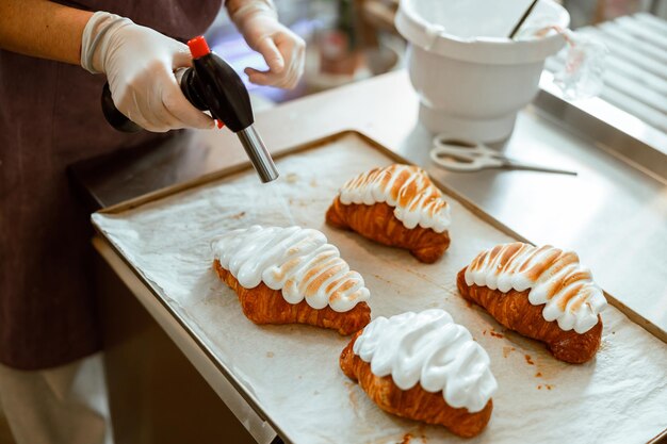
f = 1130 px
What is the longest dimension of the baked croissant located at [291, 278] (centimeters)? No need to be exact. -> It's about 16 centimetres long.
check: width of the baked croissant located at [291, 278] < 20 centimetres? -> yes
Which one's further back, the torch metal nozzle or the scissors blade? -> The scissors blade is further.
